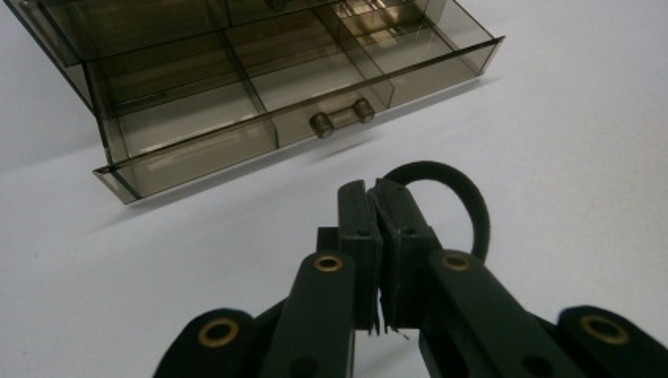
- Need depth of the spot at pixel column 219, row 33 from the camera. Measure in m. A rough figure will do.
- 0.20 m
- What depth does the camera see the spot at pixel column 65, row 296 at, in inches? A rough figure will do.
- 6 in
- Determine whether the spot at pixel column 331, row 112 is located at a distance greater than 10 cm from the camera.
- Yes
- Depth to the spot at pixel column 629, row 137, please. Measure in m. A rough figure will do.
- 0.22 m
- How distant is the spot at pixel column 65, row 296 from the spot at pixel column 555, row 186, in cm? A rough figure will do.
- 25 cm
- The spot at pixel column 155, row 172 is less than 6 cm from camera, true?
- No
